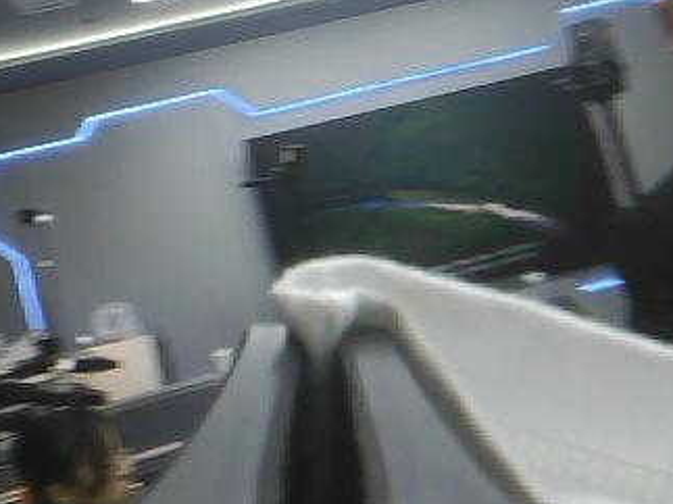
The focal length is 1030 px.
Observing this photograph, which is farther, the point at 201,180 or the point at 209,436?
the point at 201,180

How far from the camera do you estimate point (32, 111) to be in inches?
201.21

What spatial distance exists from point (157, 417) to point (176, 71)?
167.2cm

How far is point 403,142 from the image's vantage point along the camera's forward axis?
197.08 inches

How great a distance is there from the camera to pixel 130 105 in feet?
16.69

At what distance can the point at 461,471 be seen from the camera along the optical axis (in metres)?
0.09

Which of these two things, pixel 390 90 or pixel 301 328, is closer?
pixel 301 328

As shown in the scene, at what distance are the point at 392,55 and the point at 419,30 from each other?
0.597ft

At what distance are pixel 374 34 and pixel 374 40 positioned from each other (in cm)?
3.1

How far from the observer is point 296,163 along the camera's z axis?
16.535 ft

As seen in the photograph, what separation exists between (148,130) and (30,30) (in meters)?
0.75

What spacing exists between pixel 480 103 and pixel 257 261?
1.34 m

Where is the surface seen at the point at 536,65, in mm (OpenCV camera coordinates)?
(972, -905, 4951)

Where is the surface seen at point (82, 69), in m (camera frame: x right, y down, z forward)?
(-1.263, -0.903, 5.029)

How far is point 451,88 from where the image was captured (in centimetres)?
498.9

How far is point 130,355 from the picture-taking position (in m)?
5.03

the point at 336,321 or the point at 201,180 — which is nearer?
the point at 336,321

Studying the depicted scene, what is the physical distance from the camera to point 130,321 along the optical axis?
5.14 metres

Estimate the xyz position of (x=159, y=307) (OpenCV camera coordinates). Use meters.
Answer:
(-0.872, 0.268, 5.129)

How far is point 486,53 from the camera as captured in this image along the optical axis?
4.97 meters

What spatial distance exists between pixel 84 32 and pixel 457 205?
78.29 inches
